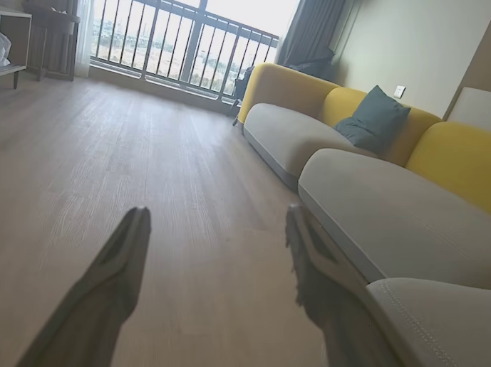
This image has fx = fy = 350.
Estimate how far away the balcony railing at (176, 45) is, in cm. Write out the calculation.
Actual size ≈ 75.6 cm
Edges: (165, 81), (190, 6)
Apparent size = √((190 - 165)² + (81 - 6)²) = 79 px
Depth = focal length · actual size / apparent size = 350 · 75.6 / 79 = 334.9 cm
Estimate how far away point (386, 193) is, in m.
1.28
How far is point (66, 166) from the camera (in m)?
1.46
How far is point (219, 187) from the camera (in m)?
1.73
